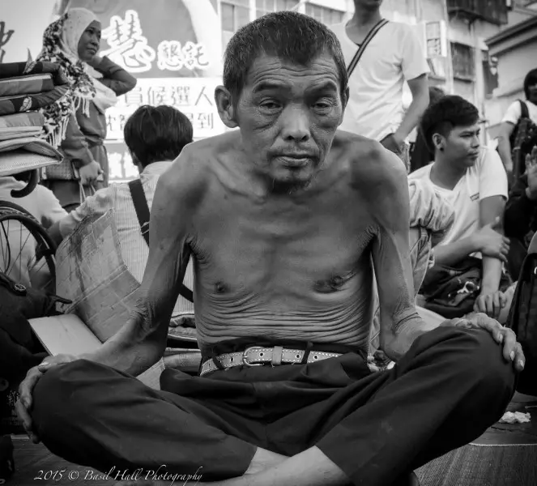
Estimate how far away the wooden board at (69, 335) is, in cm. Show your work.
Opposite edges: (28, 319), (101, 345)
Physical size ~ 30.5 cm
Size in the image = sqrt((101 - 28)**2 + (345 - 319)**2) = 77 px
Focal length ~ 850 px
Distance = focal length * physical size / size in the image = 850 * 30.5 / 77 = 336.7 cm
